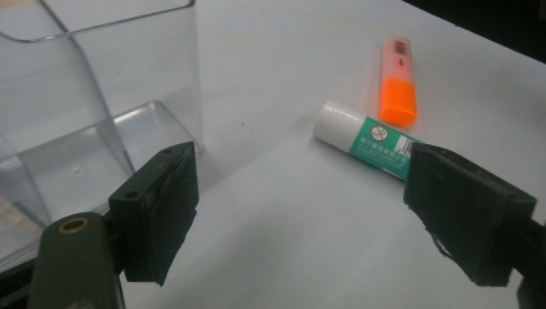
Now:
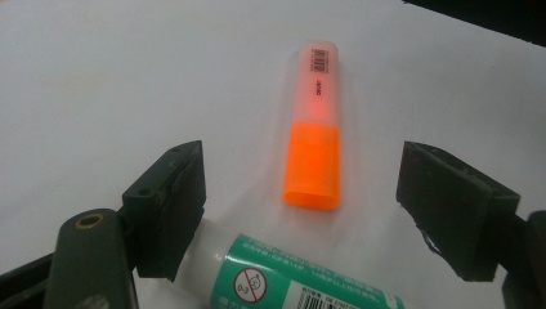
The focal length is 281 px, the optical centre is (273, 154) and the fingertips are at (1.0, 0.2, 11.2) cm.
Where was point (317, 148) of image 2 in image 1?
[402, 91]
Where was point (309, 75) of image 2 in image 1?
[394, 54]
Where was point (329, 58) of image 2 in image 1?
[406, 47]
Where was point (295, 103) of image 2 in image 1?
[384, 69]
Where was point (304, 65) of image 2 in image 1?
[390, 49]
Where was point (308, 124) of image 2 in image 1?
[396, 78]
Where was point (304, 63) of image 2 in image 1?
[389, 48]
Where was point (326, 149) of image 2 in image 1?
[408, 93]
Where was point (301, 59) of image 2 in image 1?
[387, 46]
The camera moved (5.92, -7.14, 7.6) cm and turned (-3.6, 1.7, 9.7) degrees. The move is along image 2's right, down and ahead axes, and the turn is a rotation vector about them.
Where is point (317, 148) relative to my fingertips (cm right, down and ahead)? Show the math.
In image 1: (402, 91)
Lens distortion: small
With the camera's turn undone = (402, 91) rotated by (3.6, -1.7, -9.7) degrees = (380, 53)
Parallax in y = 53 - 148 = -95 px
Pixels from centre = 53 - 154 = -101 px
Depth = (focal length × move down - pixels from centre × move ahead) / parallax = (281 × (-7.14) - (-101) × 7.6) / (-95) = (-2006.34 - (-767.6)) / (-95) = -1238.74 / (-95) = 13.0 cm
Right of the camera = (x - centre x) × depth / focal length = (317 - 273) × 13.0 / 281 = 2.0 cm
Down from the camera = (y - centre y) × depth / focal length = (148 - 154) × 13.0 / 281 = -0.3 cm
From the fingertips = (right, down, depth) - fingertips = (2.0, -0.3, 13.0) - (1.0, 0.2, 11.2) = (1.0, -0.5, 1.8) cm
Is that point where the fingertips would close? no
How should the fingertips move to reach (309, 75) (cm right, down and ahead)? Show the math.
In image 1: (394, 54)
Lens distortion: small
With the camera's turn undone = (394, 54) rotated by (3.6, -1.7, -9.7) degrees = (367, 16)
Parallax in y = 16 - 75 = -59 px
Pixels from centre = 16 - 154 = -138 px
Depth = (focal length × move down - pixels from centre × move ahead) / parallax = (281 × (-7.14) - (-138) × 7.6) / (-59) = (-2006.34 - (-1048.8)) / (-59) = -957.54 / (-59) = 16.2 cm
Right of the camera = (x - centre x) × depth / focal length = (309 - 273) × 16.2 / 281 = 2.1 cm
Down from the camera = (y - centre y) × depth / focal length = (75 - 154) × 16.2 / 281 = -4.6 cm
From the fingertips = (right, down, depth) - fingertips = (2.1, -4.6, 16.2) - (1.0, 0.2, 11.2) = (1.1, -4.8, 5.0) cm
Is that point where the fingertips would close? no
